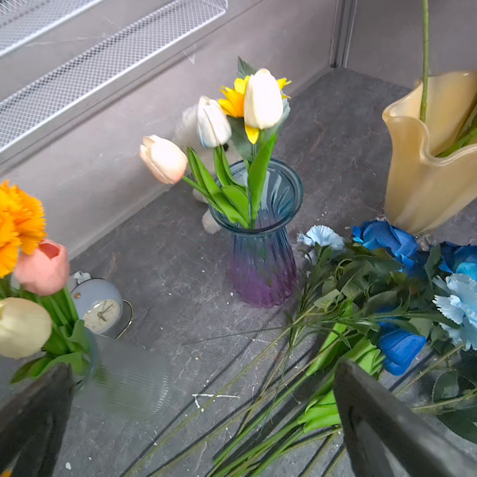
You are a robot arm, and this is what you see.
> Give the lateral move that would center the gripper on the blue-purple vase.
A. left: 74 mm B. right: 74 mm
B. right: 74 mm
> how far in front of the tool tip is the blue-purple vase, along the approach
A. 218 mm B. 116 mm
A. 218 mm
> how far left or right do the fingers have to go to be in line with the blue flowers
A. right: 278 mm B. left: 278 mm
A. right: 278 mm
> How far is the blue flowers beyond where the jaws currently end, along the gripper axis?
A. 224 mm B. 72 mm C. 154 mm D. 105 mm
C. 154 mm
